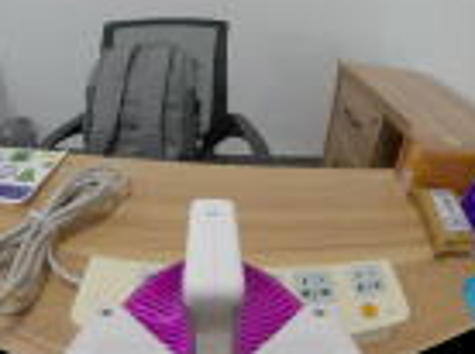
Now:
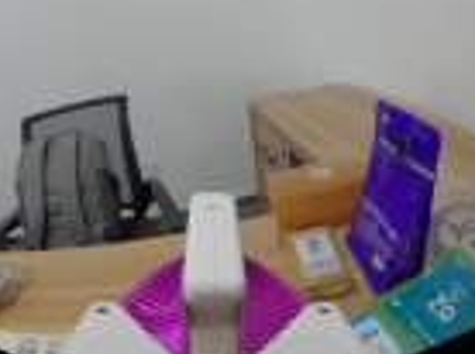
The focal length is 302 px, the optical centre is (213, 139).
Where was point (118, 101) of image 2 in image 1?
[218, 27]
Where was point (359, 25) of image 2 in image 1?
[454, 25]
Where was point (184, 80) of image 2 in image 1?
[272, 26]
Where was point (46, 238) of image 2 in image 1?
[111, 151]
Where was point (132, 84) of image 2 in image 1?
[219, 17]
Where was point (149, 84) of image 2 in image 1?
[237, 21]
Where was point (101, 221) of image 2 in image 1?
[178, 144]
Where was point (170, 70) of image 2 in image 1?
[261, 13]
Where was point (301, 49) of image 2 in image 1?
[388, 29]
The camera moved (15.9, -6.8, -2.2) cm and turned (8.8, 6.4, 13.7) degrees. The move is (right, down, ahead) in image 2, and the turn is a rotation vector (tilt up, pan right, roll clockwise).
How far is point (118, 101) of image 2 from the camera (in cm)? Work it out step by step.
Same point in image 1: (218, 27)
Lens distortion: too large to triangulate
Estimated depth ≈ 94.9 cm
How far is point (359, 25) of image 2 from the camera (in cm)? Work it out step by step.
Same point in image 1: (454, 25)
Lens distortion: too large to triangulate
Estimated depth ≈ 99.8 cm
